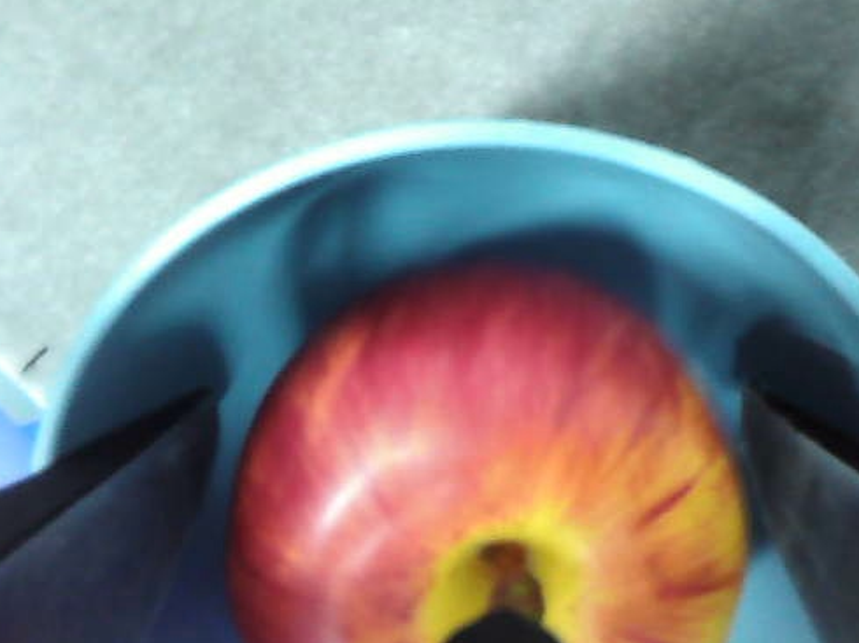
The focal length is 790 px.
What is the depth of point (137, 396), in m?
0.11
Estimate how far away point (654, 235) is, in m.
0.13
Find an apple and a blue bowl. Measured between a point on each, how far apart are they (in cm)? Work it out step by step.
Apple: pixel (489, 438), depth ≈ 9.1 cm
Blue bowl: pixel (225, 295), depth ≈ 12.1 cm
Difference in the image plane ≈ 4.3 cm
Depth difference = 12.1 - 9.1 = 3.0 cm
Straight-line distance = √(difference in the image plane² + depth difference²) = √(4.3² + 3.0²) = 5.2 cm
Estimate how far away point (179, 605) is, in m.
0.12
